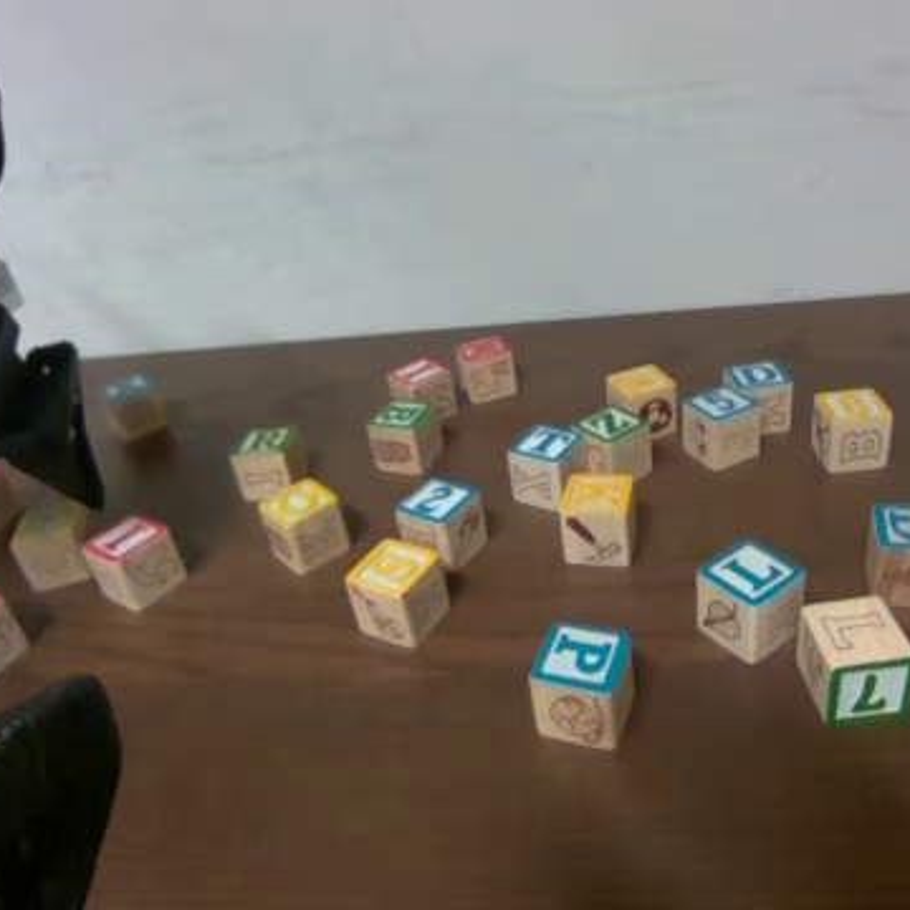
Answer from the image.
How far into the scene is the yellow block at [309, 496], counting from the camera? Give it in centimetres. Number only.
40
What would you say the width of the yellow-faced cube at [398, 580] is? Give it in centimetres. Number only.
5
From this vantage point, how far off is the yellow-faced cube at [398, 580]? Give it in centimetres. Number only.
34
